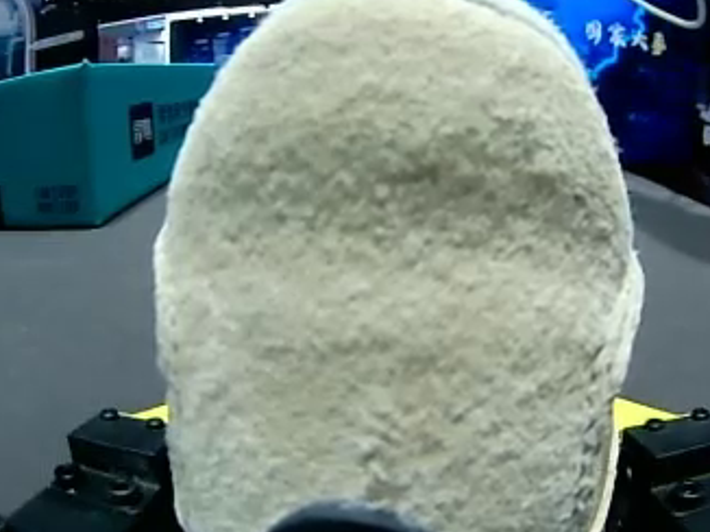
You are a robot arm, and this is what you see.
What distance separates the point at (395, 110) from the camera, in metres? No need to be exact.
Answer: ~0.05 metres.
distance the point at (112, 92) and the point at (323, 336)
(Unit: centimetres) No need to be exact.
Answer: ~41 centimetres.
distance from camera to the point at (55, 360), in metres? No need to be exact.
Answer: ~0.18 metres.
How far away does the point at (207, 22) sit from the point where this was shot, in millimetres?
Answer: ~4378 millimetres.
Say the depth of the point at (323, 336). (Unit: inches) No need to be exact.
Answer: ~2 inches.
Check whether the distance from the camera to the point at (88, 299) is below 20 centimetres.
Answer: No.
